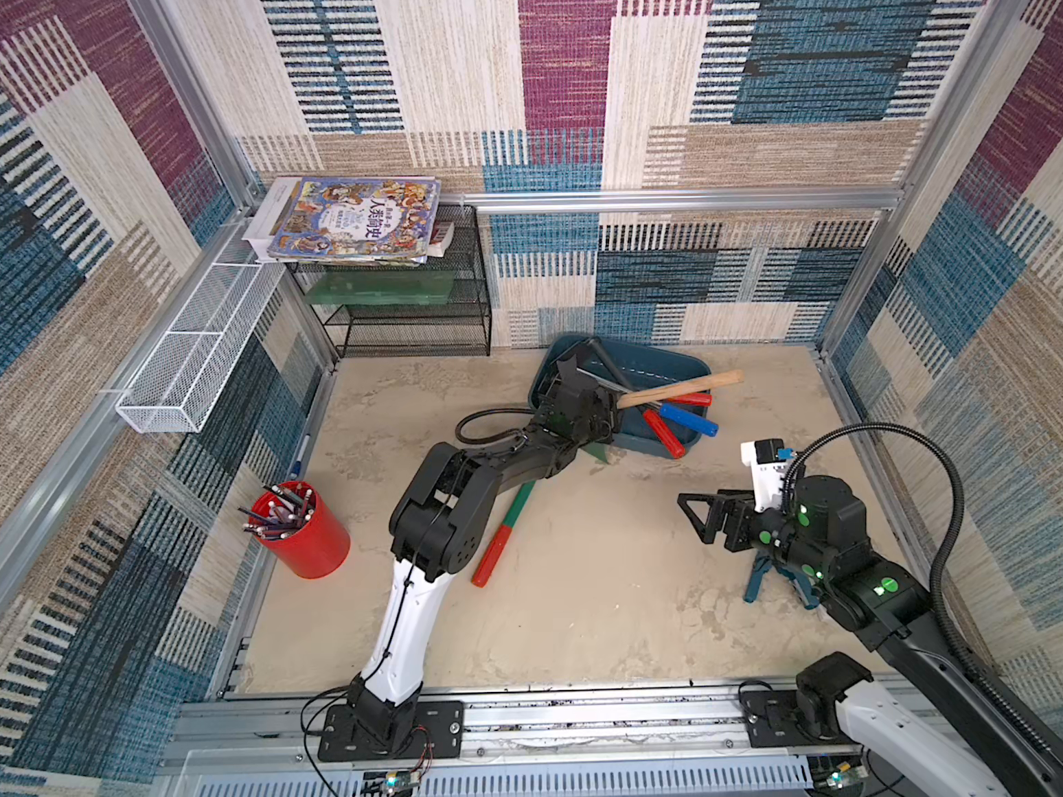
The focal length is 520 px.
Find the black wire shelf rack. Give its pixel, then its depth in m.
(437, 307), 1.173 m
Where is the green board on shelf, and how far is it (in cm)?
(407, 288), 102.4 cm
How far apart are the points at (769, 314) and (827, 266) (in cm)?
15.7
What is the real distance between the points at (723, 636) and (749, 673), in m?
0.062
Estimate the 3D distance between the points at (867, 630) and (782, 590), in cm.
35.8
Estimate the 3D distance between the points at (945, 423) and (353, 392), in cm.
116.7
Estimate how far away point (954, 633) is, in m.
0.497
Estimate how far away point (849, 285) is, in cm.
111.8
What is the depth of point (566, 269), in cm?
111.2
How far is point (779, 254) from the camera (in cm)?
108.7
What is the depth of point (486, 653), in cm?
81.8
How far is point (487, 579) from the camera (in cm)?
88.2
